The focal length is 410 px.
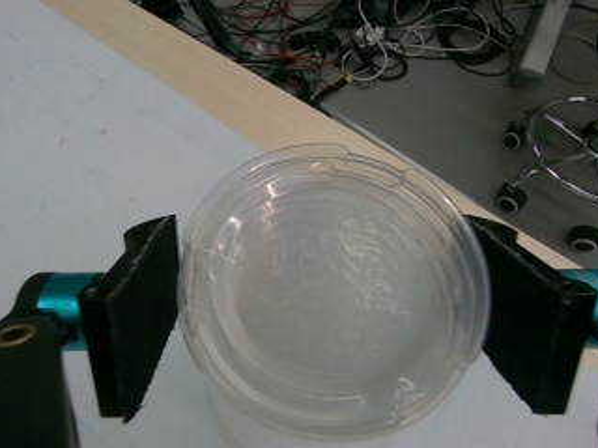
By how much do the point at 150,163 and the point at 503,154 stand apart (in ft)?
3.72

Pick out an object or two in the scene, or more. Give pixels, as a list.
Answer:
- round clear lid (333, 280)

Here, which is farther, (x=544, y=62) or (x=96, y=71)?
(x=544, y=62)

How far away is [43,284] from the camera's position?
0.245 feet

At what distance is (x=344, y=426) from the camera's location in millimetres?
87

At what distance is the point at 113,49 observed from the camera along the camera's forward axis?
0.38 meters

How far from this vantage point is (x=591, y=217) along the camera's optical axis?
3.621 feet

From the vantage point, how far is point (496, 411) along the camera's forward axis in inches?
9.00

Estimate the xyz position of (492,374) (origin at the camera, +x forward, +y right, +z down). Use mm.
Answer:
(238, 110, 86)

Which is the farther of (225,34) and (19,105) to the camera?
(225,34)

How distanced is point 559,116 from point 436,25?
1.637 feet

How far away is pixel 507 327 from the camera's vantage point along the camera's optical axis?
0.09 meters

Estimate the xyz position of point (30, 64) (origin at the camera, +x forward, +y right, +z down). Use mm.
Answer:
(338, -235, -140)

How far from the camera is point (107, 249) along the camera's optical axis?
25.9 centimetres

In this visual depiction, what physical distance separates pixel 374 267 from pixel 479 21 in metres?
1.58

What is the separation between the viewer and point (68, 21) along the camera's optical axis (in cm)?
36.7

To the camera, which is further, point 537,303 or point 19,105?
point 19,105
